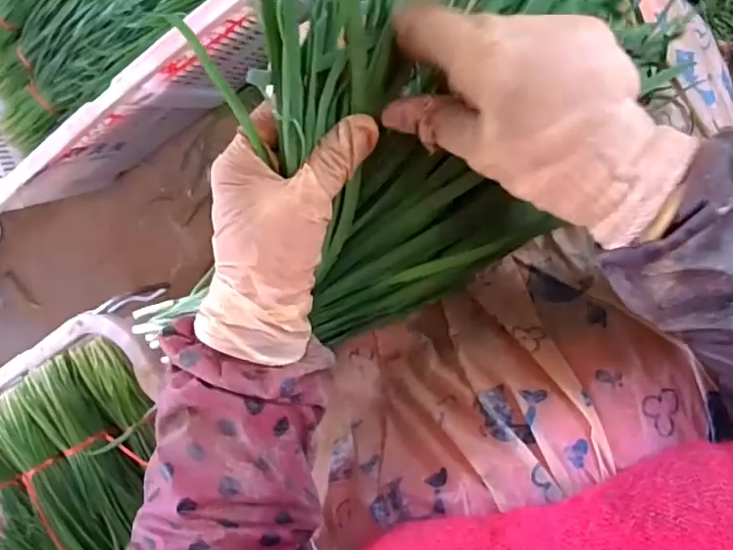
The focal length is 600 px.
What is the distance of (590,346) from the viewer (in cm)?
33.1

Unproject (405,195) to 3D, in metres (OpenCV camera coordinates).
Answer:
(0.022, -0.044, 0.332)

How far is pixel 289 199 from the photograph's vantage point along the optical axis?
285mm

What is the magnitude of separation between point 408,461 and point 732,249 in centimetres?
21.3

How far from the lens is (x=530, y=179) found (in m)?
0.26

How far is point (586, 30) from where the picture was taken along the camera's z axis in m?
0.24

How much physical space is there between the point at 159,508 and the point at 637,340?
0.29 metres

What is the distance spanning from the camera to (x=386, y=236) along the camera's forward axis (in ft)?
1.12

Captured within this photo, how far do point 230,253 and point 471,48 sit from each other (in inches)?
5.99

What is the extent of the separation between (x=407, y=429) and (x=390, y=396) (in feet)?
0.12

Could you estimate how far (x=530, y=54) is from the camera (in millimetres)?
231

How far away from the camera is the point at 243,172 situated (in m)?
0.30

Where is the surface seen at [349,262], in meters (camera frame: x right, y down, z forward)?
(-0.010, -0.008, 0.351)

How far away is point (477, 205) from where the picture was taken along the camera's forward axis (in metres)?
0.33

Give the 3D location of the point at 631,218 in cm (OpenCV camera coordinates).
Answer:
(11.4, -2.2, 23.9)

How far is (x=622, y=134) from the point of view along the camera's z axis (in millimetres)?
237

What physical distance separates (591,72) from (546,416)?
0.17 metres
